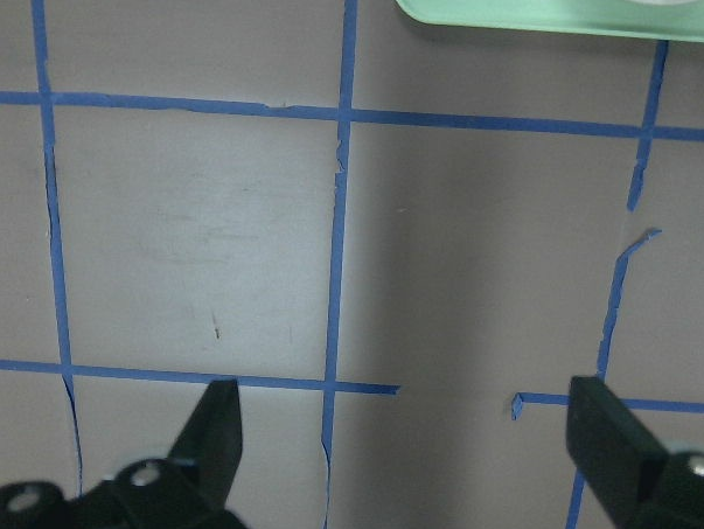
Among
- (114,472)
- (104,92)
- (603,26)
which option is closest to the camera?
(603,26)

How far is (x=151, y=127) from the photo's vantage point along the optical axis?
433 millimetres

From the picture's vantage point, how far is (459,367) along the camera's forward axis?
0.480m

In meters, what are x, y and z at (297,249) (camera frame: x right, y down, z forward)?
(-0.046, -0.013, 0.455)

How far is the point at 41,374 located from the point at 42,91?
246 millimetres

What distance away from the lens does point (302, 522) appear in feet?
1.741

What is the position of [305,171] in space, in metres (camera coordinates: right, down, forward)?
(-0.037, -0.075, 0.438)

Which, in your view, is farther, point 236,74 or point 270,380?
point 270,380

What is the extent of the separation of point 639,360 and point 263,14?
1.384ft

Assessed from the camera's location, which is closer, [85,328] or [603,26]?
[603,26]

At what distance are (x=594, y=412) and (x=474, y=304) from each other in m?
0.341

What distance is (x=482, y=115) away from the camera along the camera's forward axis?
1.383ft

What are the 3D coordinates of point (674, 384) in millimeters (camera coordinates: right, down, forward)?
(285, 106, 477)

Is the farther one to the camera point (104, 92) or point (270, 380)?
point (270, 380)

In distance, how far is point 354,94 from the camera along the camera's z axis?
42.1cm

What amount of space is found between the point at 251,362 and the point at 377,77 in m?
0.263

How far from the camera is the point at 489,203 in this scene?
1.445 ft

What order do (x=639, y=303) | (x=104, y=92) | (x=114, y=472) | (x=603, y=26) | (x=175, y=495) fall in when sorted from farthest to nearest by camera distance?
(x=114, y=472) > (x=639, y=303) > (x=104, y=92) > (x=603, y=26) > (x=175, y=495)

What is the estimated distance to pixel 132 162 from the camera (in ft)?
1.445

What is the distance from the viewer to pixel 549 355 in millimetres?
474

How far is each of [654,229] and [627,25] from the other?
6.32 inches

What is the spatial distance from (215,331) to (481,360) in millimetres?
234

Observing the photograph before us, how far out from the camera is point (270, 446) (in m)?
0.509
